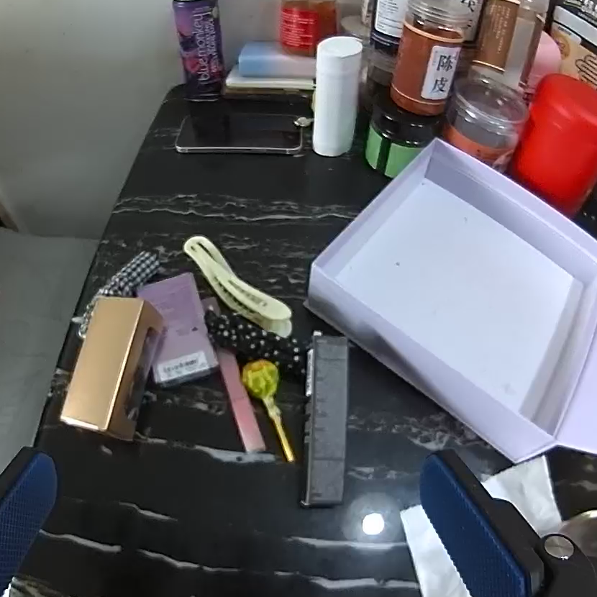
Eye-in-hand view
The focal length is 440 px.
Estimate the gold box's real width, not how big it looks in the image. I need it in centimeters. Roughly is fine. Spell it out.
five centimetres
Which one is less deep in the scene, the purple can or the gold box?
the gold box
How far off is the phone from whoever took this picture (centimeters)? Roughly is fine. Spell it out.
forty-nine centimetres
